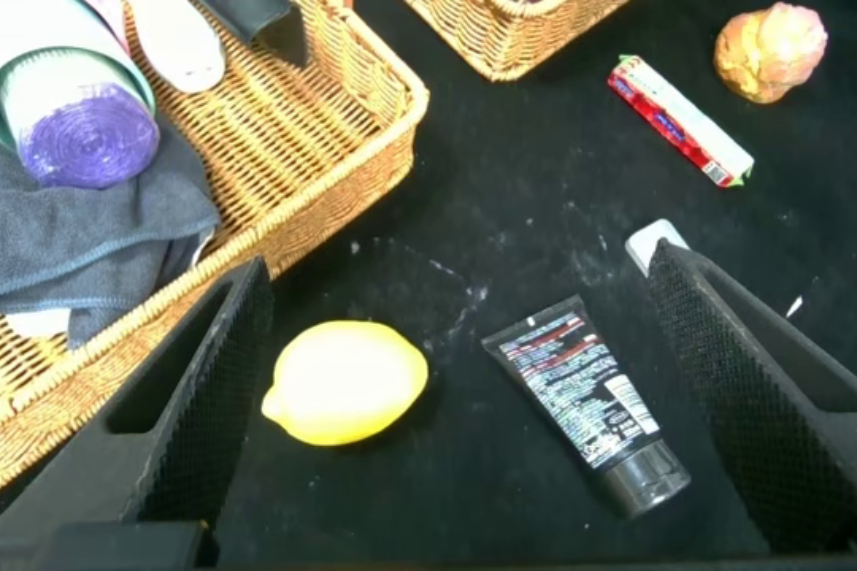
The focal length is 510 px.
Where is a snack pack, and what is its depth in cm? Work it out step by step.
Pixel: (680, 121)
Edges: (617, 65), (743, 178)
Size in the image = sqrt((743 - 617)^2 + (178 - 65)^2) = 169 px
Real size: about 13.1 cm
Distance = focal length * real size / size in the image = 510 * 13.1 / 169 = 39.5 cm
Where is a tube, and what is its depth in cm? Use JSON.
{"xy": [587, 400], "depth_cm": 29.6}
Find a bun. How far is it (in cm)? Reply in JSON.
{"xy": [770, 51], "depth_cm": 39.9}
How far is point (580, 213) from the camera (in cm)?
37.6
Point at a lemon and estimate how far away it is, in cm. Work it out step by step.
Pixel: (345, 381)
Edges: (298, 440), (388, 325)
Size in the image = sqrt((388 - 298)^2 + (440 - 325)^2) = 146 px
Real size: about 7.5 cm
Distance = focal length * real size / size in the image = 510 * 7.5 / 146 = 26.2 cm
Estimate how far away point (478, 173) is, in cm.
37.8
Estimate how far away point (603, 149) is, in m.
0.40
